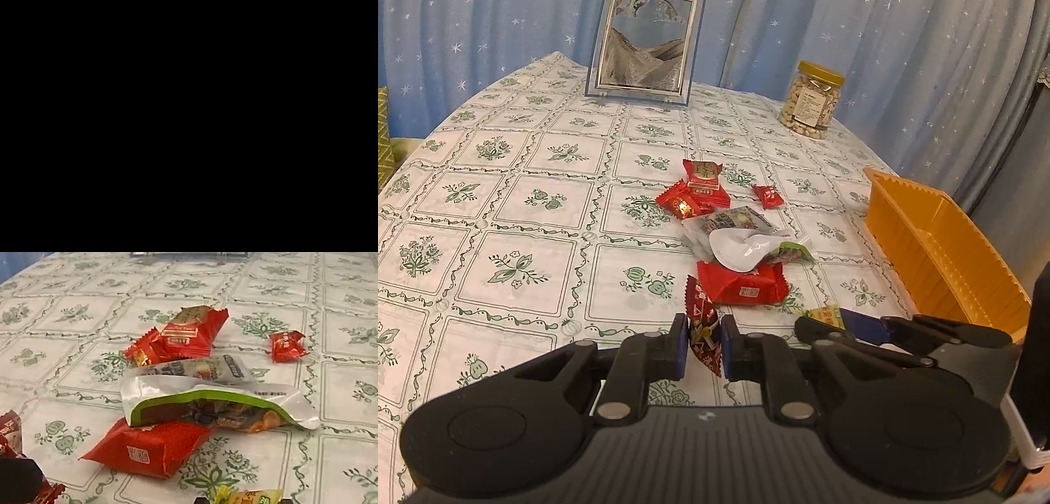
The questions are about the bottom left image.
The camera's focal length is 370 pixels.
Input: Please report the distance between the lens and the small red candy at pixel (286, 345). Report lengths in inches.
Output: About 10.8 inches
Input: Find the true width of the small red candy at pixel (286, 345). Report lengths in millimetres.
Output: About 25 millimetres
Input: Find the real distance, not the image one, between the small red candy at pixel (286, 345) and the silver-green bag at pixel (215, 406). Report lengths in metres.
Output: About 0.106 metres
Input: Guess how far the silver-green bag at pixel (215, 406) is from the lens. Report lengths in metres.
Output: About 0.194 metres
